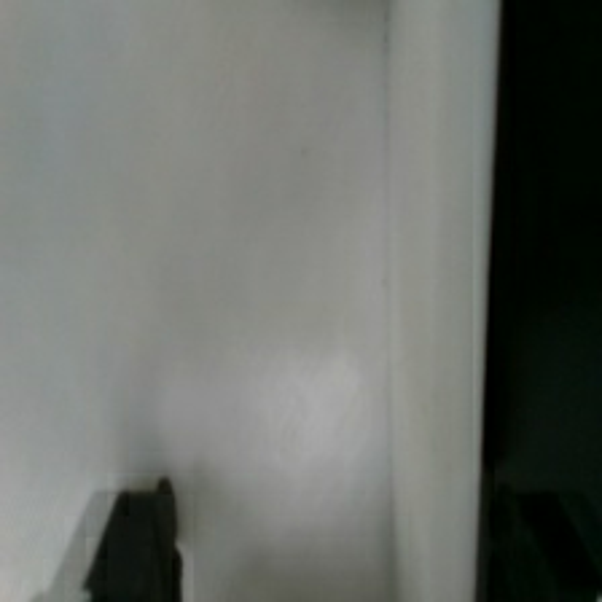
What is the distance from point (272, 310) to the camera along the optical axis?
7.9cm

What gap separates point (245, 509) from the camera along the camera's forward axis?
87mm

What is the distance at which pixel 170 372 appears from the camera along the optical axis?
0.081 meters

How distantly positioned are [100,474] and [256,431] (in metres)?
0.031

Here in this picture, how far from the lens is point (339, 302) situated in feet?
0.261

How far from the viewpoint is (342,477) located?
0.283ft

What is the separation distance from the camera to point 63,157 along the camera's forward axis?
0.238 ft

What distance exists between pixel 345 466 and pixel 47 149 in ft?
0.207

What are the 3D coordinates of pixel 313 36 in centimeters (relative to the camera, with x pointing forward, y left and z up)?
(7.0, -0.1, 2.4)

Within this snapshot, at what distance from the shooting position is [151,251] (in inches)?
3.00

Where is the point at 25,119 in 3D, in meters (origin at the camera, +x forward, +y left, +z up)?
(0.071, 0.047, 0.017)

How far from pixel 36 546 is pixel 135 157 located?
51 mm

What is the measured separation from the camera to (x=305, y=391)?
8.3 centimetres

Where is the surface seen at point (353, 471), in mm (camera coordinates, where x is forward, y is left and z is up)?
(86, -10, -20)

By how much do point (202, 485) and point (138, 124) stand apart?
41 millimetres

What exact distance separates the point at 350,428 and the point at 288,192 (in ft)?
0.097

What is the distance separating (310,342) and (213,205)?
0.075 ft

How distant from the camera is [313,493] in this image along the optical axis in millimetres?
87
